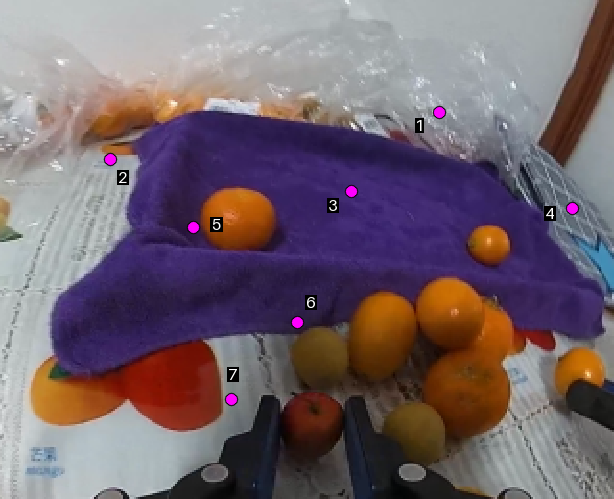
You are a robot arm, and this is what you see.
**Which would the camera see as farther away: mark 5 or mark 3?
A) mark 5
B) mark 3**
B

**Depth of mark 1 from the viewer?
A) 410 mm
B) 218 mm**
A

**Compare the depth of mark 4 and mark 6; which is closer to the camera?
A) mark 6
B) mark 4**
A

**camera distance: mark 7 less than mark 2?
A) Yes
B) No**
A

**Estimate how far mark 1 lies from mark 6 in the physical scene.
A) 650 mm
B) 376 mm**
B

